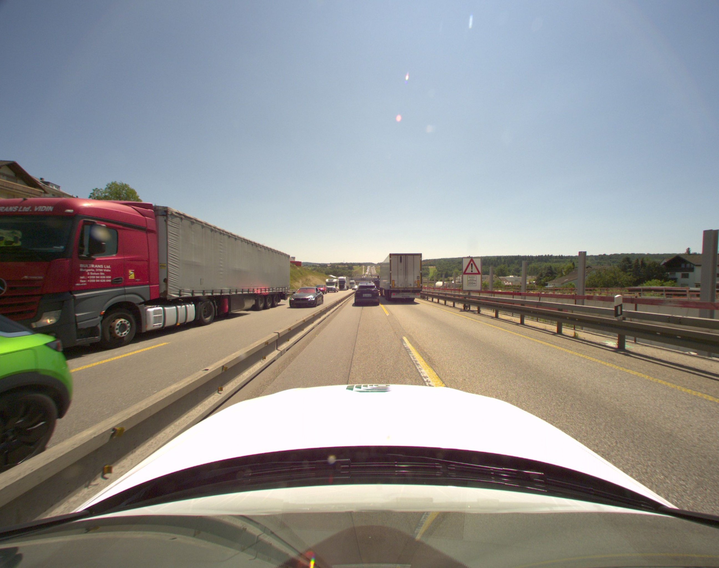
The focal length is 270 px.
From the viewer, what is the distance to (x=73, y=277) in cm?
613

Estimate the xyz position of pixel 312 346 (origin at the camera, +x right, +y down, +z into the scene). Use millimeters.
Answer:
(-1277, 1536, 6547)

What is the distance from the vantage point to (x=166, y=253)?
27.4 feet

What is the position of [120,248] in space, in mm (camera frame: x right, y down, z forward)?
(-6003, -826, 6620)

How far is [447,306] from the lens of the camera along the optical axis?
724 inches

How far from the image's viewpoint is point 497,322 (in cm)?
1034

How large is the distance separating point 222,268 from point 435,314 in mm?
9959

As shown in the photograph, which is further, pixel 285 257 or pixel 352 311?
pixel 285 257

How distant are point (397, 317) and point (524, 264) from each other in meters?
11.7

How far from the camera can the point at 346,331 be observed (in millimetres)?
8552

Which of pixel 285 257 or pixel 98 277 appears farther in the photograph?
pixel 285 257

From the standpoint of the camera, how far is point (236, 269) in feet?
42.4

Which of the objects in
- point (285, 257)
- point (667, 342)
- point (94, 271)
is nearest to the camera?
point (667, 342)

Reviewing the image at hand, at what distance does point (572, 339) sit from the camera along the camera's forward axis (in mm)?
7210

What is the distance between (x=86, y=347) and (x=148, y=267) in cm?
607

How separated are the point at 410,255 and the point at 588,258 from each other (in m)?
11.0

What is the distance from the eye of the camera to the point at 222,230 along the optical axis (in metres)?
11.6

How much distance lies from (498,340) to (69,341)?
311 inches

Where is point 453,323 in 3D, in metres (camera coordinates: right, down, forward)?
(3.40, 1.55, 10.29)

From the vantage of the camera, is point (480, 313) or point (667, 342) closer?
point (667, 342)

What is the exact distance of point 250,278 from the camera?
47.1 ft

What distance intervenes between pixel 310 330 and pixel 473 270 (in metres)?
10.8

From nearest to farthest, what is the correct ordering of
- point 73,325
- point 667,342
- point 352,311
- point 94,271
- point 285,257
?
point 73,325
point 667,342
point 94,271
point 352,311
point 285,257
